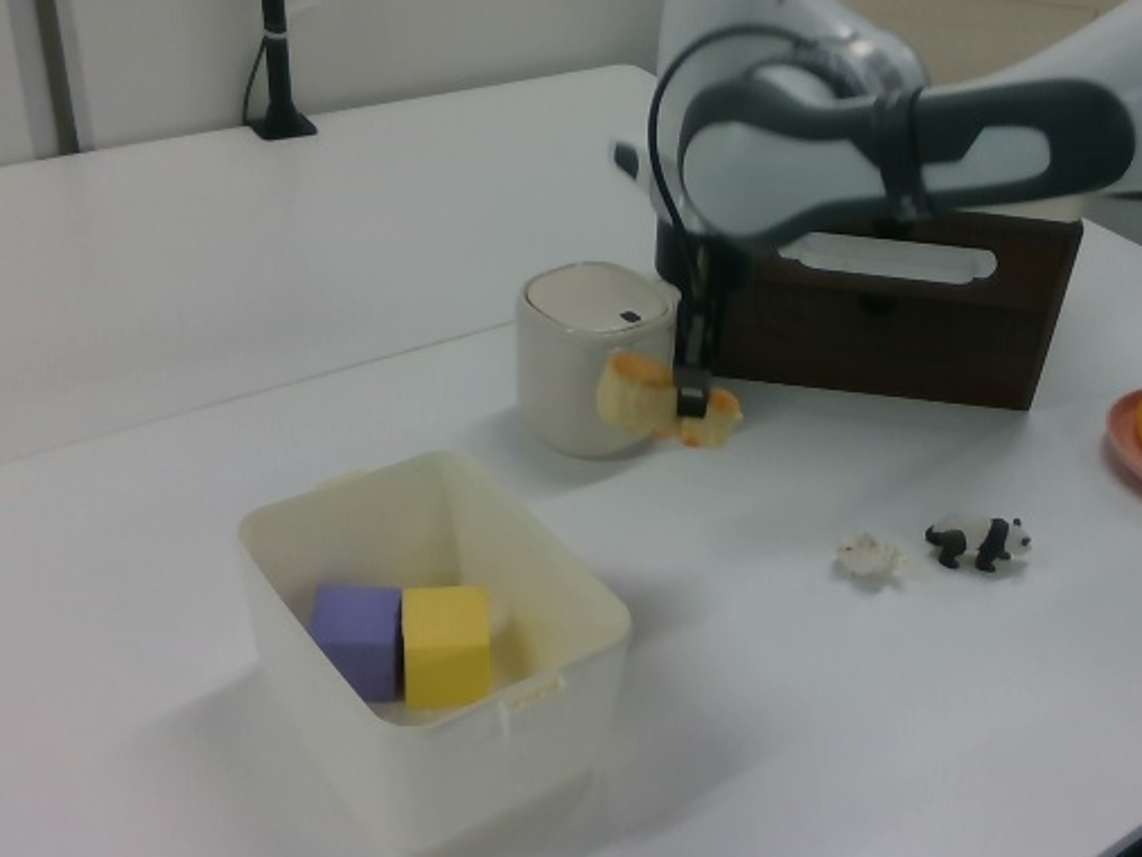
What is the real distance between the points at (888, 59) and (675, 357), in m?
0.257
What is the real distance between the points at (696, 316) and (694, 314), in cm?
0.2
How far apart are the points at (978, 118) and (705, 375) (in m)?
0.341
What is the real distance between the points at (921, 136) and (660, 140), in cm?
24.3
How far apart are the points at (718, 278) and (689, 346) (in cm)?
5.3
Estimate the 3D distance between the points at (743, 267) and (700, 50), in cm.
16.7
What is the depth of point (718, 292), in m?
0.955
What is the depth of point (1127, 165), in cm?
67.6
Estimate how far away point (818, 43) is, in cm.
81.1
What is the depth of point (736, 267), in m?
0.947
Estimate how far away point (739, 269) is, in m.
0.950
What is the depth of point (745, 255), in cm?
94.7
